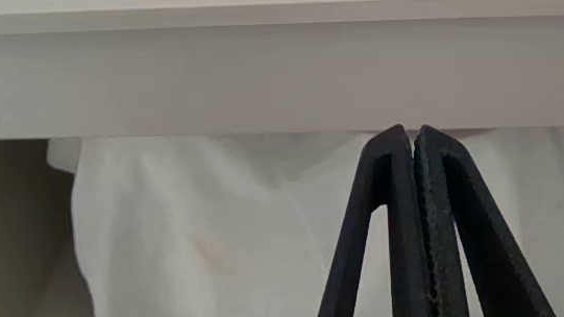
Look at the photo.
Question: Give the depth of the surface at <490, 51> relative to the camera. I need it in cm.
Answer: 41.7 centimeters

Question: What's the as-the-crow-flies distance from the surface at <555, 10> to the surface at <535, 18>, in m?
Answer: 0.013 meters

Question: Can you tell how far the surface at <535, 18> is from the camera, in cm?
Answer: 39.8 centimeters

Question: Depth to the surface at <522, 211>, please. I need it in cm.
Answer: 61.5 centimeters

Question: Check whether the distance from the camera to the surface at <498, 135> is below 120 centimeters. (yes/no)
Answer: yes

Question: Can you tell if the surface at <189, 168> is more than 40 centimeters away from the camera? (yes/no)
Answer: yes

